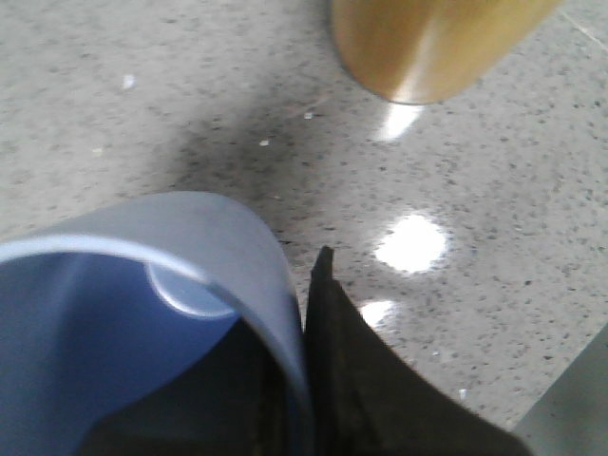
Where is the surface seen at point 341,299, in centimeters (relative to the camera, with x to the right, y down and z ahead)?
(0.8, 2.0, 10.0)

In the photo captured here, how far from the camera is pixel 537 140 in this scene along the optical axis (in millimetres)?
212

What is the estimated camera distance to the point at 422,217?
214 millimetres

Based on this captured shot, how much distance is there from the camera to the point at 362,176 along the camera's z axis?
21.6 cm

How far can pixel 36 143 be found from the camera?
22.5 centimetres

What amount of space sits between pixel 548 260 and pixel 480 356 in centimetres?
5.3

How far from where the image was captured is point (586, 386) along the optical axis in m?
0.209

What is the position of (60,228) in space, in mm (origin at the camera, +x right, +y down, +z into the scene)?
(-42, 4, 80)

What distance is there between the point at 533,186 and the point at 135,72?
0.192 metres

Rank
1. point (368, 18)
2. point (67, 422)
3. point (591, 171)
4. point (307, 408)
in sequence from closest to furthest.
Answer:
point (307, 408) → point (67, 422) → point (368, 18) → point (591, 171)

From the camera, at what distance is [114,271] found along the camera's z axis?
5.81 inches

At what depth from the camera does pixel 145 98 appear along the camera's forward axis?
0.729ft

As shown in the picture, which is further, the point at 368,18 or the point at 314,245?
the point at 314,245

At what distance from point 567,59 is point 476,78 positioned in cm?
5.2

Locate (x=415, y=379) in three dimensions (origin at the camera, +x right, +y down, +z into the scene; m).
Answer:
(0.017, 0.026, 0.071)

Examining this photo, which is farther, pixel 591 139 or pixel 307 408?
pixel 591 139

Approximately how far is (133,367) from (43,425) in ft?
0.106

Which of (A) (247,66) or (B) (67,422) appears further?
(A) (247,66)

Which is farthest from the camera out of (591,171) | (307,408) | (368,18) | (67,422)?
(591,171)

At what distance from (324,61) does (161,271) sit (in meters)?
0.120

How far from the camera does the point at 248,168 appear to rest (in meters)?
0.219

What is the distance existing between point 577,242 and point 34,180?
25.3 centimetres

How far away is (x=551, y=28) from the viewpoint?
0.212 meters
